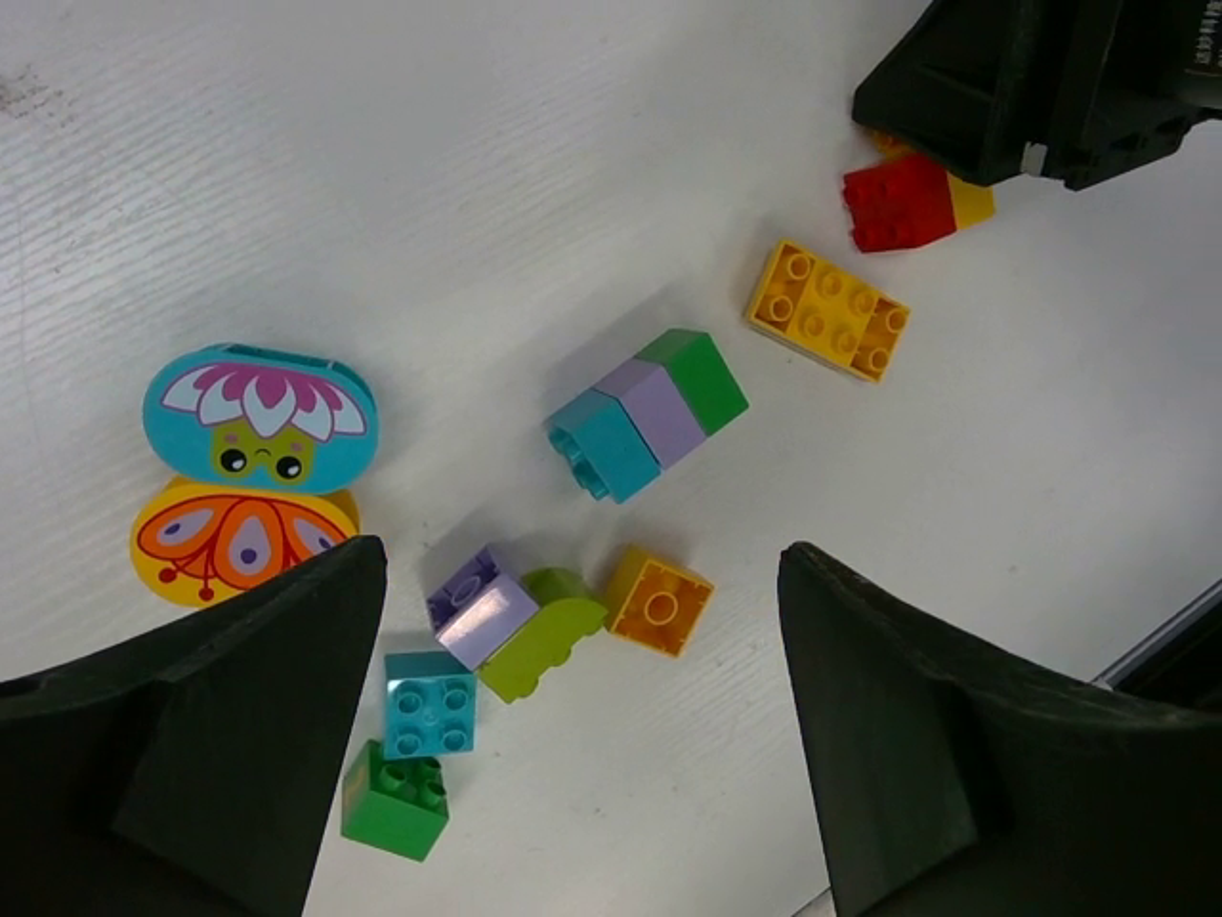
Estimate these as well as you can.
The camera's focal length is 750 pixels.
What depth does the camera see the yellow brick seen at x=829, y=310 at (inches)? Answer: 10.8 in.
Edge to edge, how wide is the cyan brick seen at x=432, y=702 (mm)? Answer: 30 mm.
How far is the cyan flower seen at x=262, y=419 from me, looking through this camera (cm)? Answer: 21.2 cm.
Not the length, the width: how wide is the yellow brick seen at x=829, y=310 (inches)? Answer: 1.3 in.
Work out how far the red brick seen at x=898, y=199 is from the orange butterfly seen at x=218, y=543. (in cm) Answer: 25.7 cm.
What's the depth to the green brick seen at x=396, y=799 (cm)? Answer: 25.0 cm.
